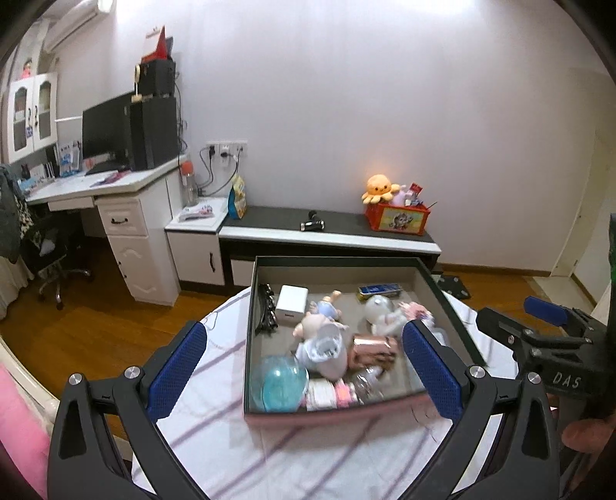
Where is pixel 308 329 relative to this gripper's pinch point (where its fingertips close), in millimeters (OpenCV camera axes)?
(7, 56, 145)

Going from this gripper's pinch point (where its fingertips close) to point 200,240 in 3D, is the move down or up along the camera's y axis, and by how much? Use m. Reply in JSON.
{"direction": "up", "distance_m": 0.101}

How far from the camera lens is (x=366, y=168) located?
129.0 cm

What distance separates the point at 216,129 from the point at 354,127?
77.7 cm

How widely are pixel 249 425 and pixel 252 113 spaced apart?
4.396 ft

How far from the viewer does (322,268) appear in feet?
1.23

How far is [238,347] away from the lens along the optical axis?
282 millimetres

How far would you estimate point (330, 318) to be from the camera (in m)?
0.30

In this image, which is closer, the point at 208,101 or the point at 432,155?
the point at 208,101

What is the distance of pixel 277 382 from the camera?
0.23 m

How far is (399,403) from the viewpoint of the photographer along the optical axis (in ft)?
0.61

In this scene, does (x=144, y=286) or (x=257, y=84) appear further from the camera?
(x=144, y=286)

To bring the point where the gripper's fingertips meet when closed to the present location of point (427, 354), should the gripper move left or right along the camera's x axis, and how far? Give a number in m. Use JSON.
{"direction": "right", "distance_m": 0.052}

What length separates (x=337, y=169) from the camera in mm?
1300

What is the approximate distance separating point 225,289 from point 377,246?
866 mm

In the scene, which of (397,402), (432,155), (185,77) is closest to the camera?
(397,402)

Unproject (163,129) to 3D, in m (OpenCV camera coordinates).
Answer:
(-0.721, -0.643, 0.955)

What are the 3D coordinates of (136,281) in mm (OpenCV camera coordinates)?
(-919, 156, 1082)

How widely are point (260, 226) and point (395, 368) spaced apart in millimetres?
1038

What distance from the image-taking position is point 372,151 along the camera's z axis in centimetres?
123.6

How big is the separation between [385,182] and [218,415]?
124.2 cm

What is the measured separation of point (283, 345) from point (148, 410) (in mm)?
248

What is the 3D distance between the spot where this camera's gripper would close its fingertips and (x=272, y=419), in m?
0.13

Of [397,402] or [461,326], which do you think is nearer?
[397,402]

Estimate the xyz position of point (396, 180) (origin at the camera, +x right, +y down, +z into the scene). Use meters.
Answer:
(0.574, -0.445, 1.325)

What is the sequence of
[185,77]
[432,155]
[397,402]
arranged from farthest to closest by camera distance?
[432,155] → [185,77] → [397,402]

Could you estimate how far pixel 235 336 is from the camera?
0.30 meters
